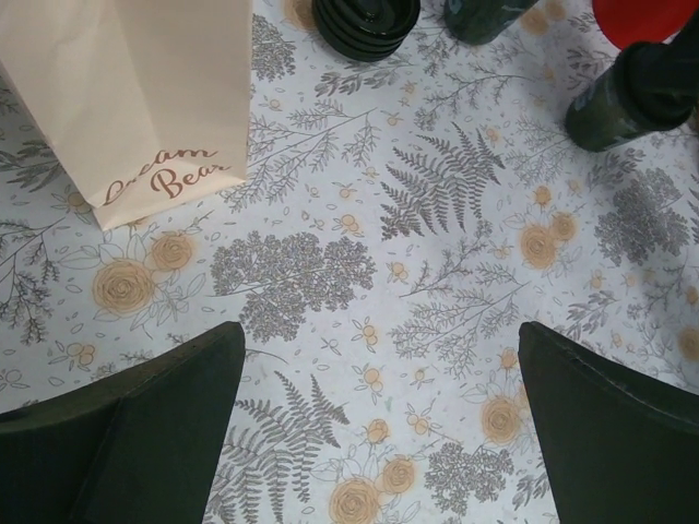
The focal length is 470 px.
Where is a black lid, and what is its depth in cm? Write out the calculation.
Location: (363, 26)
Edges: (320, 30), (409, 30)
Apparent span = 409 − 320 = 89 px
Actual span ≈ 7.8 cm
Depth = focal length × actual span ÷ apparent span = 470 × 7.8 ÷ 89 = 41.2 cm
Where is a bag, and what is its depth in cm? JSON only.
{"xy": [126, 70], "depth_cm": 22.5}
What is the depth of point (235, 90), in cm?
24.0
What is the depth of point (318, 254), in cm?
39.3
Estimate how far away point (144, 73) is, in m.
0.23
